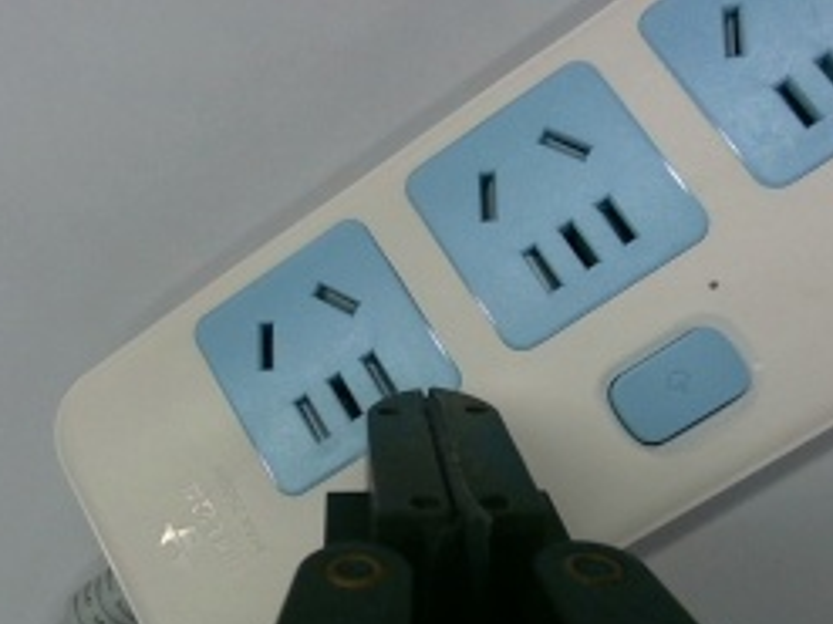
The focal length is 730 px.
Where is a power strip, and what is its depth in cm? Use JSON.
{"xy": [743, 207], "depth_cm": 10.3}
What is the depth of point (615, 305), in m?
0.11
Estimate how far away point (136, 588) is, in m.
0.12
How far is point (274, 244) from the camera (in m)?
0.12
